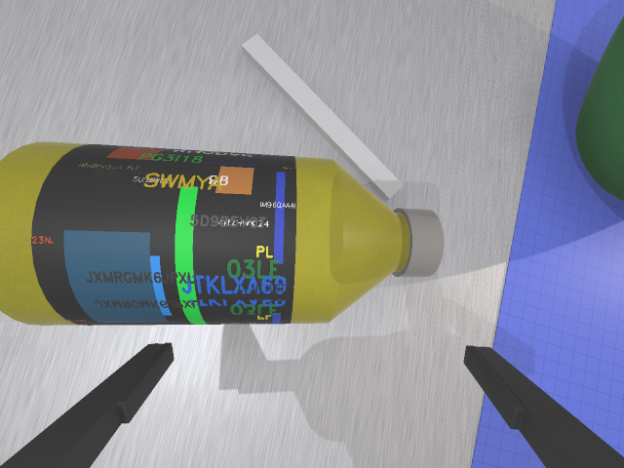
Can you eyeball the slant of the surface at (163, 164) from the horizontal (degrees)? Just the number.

36

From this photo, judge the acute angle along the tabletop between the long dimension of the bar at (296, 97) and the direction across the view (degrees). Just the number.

46

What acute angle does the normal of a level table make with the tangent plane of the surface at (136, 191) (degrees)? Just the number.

77

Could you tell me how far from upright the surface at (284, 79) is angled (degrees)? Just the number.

89

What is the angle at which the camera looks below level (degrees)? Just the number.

79

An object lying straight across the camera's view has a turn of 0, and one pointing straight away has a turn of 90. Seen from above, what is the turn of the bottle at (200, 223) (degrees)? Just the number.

1

